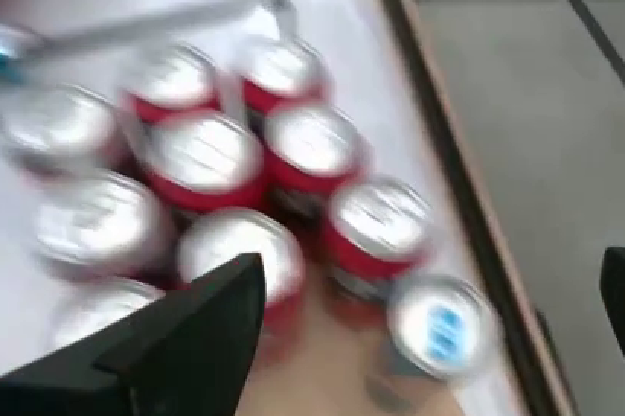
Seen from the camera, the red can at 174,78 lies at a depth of 316 mm.
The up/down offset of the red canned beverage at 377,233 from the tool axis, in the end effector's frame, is 61 mm down.
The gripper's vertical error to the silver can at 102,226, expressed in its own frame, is 48 mm down.
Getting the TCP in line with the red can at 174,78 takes 146 mm left and 17 mm up.
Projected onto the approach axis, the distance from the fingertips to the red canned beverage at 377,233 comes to 159 mm.
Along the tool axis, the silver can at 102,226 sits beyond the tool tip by 142 mm.
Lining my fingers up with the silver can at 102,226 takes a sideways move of 159 mm left.
